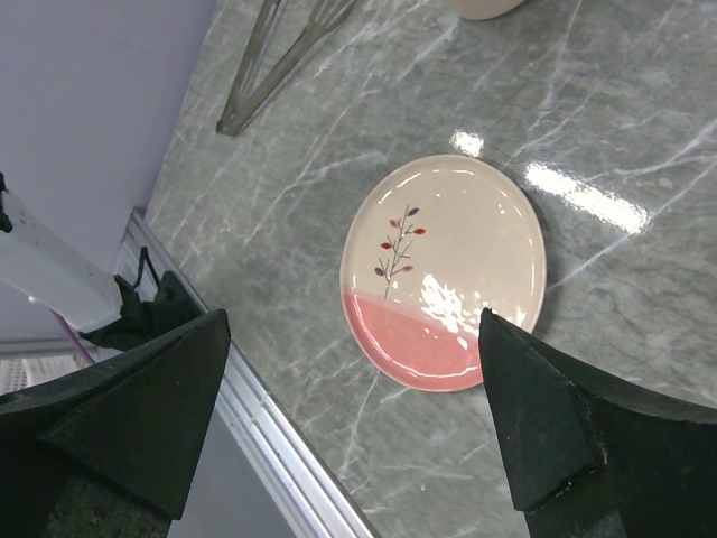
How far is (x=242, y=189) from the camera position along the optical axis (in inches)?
24.04

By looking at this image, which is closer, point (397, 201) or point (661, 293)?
point (661, 293)

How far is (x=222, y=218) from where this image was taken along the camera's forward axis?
638mm

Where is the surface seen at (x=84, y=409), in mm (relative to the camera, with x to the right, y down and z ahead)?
(-48, 25, 75)

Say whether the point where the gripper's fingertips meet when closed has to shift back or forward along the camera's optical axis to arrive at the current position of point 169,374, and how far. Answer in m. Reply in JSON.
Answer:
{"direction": "back", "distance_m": 0.043}

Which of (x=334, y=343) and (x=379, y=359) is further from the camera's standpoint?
(x=334, y=343)

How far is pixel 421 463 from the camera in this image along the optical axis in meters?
0.398

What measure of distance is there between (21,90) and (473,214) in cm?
67.8

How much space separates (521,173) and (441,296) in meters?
0.123

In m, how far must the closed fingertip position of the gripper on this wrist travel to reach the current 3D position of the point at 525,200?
0.240

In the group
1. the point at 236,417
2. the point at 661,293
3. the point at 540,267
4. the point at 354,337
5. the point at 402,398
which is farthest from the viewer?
the point at 236,417

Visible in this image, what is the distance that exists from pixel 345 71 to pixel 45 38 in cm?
45.8

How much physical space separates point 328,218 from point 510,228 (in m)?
0.216

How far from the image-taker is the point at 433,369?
0.390 m

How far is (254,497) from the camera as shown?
0.541 meters

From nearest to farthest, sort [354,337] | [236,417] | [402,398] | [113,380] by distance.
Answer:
1. [113,380]
2. [402,398]
3. [354,337]
4. [236,417]

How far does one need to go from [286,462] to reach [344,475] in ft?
0.296

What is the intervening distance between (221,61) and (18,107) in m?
0.301

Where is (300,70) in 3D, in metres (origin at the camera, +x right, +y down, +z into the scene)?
(-0.083, -0.246, 0.550)

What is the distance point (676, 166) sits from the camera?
293 mm

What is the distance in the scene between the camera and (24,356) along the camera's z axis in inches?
32.02

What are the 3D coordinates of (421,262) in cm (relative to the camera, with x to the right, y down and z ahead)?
(5.1, -0.3, 40.6)

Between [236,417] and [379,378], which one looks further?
[236,417]

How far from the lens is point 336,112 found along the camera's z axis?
503 mm

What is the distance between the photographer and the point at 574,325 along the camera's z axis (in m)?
0.325

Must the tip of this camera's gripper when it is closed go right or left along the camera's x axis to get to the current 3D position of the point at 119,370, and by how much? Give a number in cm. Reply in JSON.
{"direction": "left", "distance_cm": 4.7}

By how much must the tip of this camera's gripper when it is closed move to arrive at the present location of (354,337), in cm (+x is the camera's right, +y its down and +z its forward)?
(-0.7, 5.6, 31.2)
